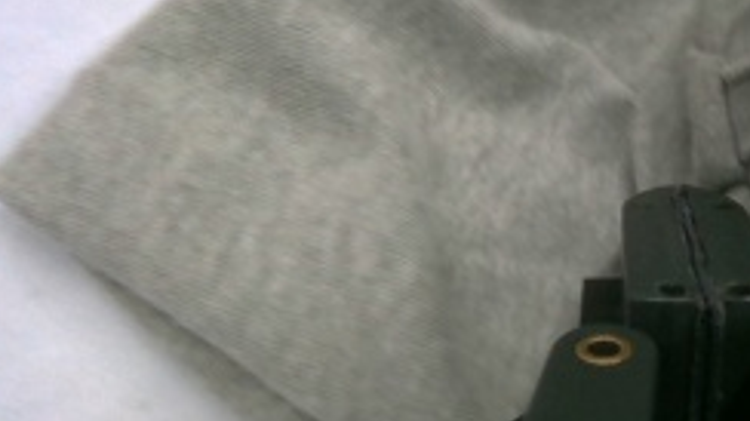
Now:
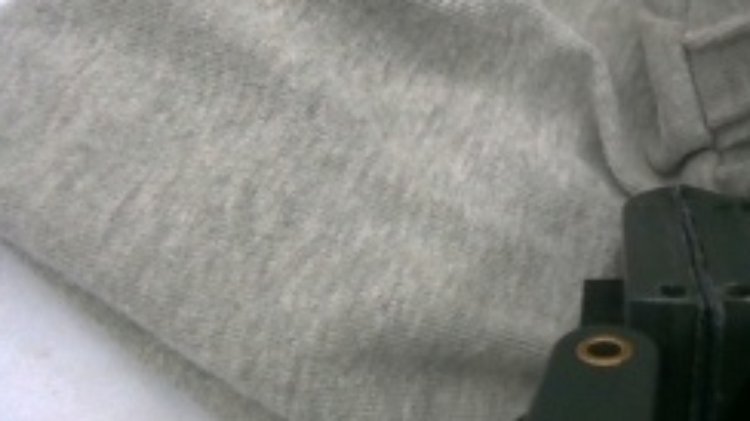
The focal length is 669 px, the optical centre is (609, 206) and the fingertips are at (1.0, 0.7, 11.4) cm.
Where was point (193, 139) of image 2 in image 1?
[289, 177]
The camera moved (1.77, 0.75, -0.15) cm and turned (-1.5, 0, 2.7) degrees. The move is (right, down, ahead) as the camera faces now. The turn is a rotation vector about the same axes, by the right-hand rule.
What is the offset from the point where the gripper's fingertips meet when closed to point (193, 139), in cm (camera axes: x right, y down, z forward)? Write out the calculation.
Same point in image 1: (289, 177)
Lens distortion: small
Corrected for the turn = (289, 177) rotated by (1.5, 0, -2.7) degrees = (287, 175)
Shift in x = 287 - 193 = 94 px
Pixels from centre = 287 - 609 = -322 px
Depth = (focal length * move right - pixels from centre * move ahead) / shift = (669 * 1.77 - (-322) * (-0.15)) / 94 = (1184.13 - 48.3) / 94 = 1135.83 / 94 = 12.1 cm
Right of the camera = (x - centre x) * depth / focal length = (193 - 609) * 12.1 / 669 = -7.5 cm
Down from the camera = (y - centre y) * depth / focal length = (139 - 206) * 12.1 / 669 = -1.2 cm
From the fingertips = (right, down, depth) - fingertips = (-7.5, -1.2, 12.1) - (1.0, 0.7, 11.4) = (-8.5, -1.9, 0.7) cm
Between the fingers? no
